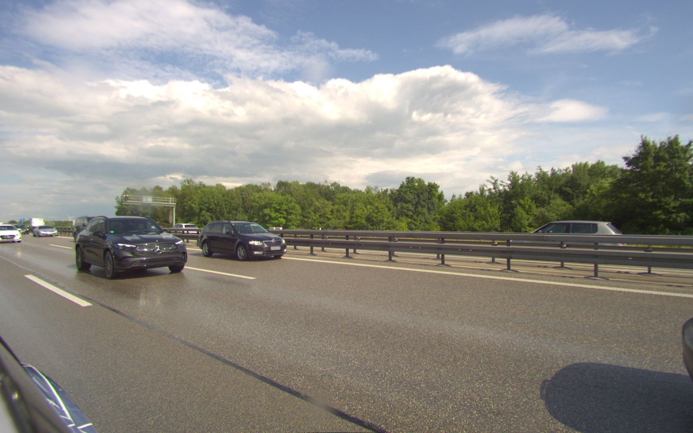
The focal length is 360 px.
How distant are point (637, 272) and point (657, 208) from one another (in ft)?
78.9

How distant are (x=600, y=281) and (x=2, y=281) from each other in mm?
14842

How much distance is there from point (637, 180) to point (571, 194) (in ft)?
79.1

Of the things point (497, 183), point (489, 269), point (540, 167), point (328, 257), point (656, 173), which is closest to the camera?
point (489, 269)

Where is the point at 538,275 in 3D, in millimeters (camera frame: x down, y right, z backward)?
(1494, 5059, -9214)

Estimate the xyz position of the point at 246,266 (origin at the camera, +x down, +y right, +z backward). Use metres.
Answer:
(1.61, -3.08, -11.72)

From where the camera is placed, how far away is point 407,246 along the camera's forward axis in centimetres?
1184

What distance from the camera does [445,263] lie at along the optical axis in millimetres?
11396

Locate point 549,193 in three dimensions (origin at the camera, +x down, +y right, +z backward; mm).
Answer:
(-2852, 28422, -49013)

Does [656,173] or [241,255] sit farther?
[656,173]

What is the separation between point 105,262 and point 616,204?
34140 millimetres

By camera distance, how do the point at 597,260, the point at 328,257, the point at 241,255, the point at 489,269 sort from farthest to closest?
the point at 328,257
the point at 241,255
the point at 489,269
the point at 597,260

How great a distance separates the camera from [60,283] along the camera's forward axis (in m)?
8.94

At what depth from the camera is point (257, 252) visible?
1319cm

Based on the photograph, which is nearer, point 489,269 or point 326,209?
point 489,269

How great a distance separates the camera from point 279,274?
31.9 feet

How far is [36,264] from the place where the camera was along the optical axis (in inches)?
528

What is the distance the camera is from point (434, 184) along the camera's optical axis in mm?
68588

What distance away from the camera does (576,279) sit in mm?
8384

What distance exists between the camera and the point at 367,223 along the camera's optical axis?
199 ft

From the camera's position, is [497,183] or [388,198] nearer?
[497,183]

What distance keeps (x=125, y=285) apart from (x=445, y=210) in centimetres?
6543

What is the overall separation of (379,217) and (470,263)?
156 ft
